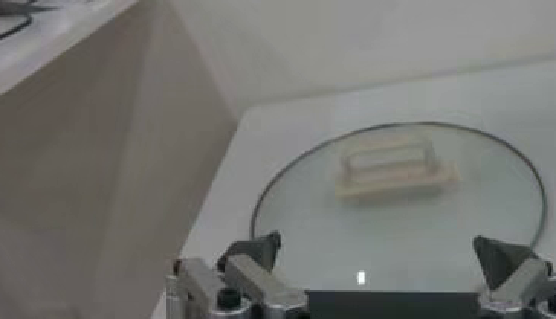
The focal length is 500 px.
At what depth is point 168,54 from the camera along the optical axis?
2.422 feet

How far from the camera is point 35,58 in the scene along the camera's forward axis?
1.526 feet

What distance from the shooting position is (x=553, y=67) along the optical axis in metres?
0.60

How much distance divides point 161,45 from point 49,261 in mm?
489

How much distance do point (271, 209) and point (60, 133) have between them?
0.46m

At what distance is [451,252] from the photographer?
40.9 centimetres

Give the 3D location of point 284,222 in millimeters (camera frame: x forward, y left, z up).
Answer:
(500, -9, -60)

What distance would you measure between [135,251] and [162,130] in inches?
10.10

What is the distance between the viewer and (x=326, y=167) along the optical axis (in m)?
0.55

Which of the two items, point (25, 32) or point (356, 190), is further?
point (25, 32)

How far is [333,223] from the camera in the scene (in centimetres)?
47.8

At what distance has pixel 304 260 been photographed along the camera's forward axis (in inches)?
17.82

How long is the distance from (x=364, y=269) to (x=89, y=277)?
716 millimetres

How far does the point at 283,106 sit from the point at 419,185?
1.022ft

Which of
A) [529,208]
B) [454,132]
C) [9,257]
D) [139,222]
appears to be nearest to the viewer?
[529,208]

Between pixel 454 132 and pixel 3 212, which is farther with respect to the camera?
pixel 3 212

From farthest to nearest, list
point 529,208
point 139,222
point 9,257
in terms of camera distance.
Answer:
point 9,257
point 139,222
point 529,208

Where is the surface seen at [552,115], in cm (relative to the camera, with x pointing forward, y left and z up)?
(52.7, -31.0, 4.9)

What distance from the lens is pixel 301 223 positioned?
0.49 metres

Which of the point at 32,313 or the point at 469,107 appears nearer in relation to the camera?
the point at 469,107

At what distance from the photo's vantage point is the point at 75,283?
39.77 inches

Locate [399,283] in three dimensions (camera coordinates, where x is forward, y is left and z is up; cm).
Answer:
(40.2, -9.8, -9.9)

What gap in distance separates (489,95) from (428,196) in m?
0.21
